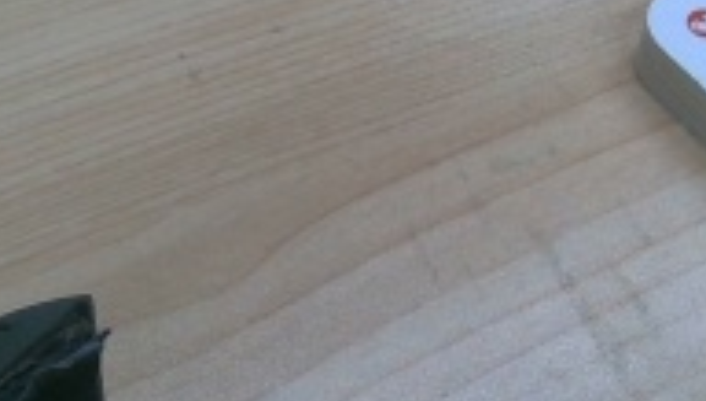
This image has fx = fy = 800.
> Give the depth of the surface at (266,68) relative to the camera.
About 6.1 inches.
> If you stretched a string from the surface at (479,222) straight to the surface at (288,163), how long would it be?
About 1.4 inches.
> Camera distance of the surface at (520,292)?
About 5.0 inches.
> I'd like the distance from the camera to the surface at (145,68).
About 6.1 inches.
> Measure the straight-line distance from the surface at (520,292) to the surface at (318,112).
About 2.0 inches.
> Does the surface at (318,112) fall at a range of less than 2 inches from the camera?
No.
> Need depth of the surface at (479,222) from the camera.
About 5.3 inches.
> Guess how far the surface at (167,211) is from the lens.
About 5.4 inches.
